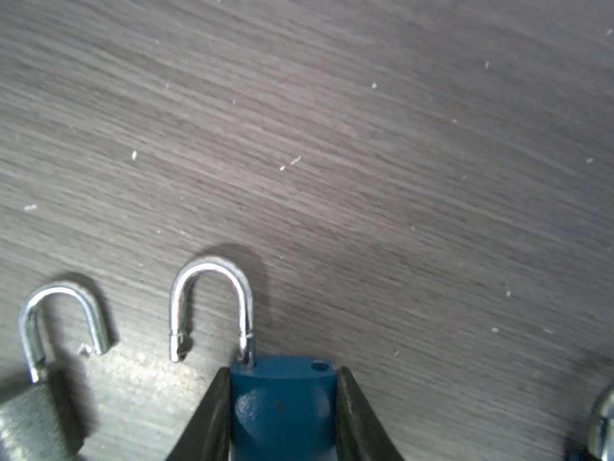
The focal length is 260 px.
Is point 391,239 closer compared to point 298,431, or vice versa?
point 298,431

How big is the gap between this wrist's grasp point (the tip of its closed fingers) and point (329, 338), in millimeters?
23

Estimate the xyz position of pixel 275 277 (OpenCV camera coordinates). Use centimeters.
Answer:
(-1.3, 1.7, 9.8)

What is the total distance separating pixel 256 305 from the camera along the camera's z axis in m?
0.10

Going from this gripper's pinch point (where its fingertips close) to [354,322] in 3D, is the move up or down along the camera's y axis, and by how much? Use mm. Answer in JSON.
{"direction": "up", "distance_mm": 18}

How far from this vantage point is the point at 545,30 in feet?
0.36

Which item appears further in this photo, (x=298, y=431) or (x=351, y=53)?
(x=351, y=53)

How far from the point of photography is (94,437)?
0.295 feet

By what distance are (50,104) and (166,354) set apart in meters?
0.10

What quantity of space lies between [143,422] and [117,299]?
4.5 cm

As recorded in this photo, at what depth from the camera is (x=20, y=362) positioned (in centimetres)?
8.6

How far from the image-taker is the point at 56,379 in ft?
0.27

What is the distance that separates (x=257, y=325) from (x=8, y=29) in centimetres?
13.8

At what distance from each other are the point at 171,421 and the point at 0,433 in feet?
0.18

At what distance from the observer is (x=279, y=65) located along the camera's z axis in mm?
97

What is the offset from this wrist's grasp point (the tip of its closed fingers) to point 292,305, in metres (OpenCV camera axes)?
(0.004, -0.024, 0.005)

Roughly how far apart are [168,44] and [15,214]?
0.270ft

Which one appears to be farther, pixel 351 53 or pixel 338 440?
pixel 351 53

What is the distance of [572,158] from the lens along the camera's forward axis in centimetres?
11.2

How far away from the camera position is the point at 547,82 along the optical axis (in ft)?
0.36

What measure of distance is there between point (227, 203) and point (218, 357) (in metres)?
0.06

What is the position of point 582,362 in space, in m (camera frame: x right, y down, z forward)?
(0.108, 0.049, 0.113)

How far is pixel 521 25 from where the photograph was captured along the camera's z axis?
0.356 feet

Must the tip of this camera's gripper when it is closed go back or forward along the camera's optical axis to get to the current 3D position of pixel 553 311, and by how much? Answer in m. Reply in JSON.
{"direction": "forward", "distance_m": 0.018}

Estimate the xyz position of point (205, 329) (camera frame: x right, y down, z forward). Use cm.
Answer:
(-3.9, 3.5, 9.5)
